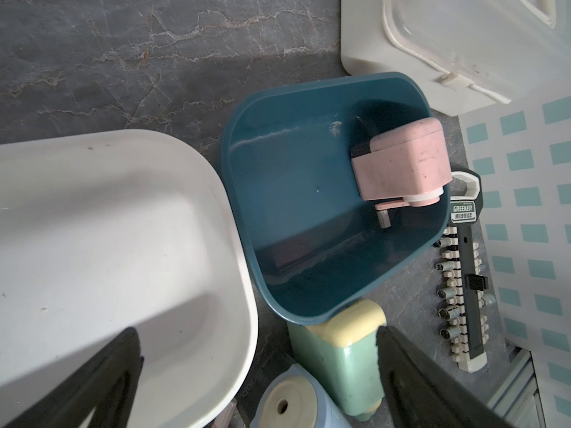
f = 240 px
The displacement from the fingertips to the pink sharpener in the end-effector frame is 144 millimetres to the right, 13 millimetres up and 157 millimetres forward.
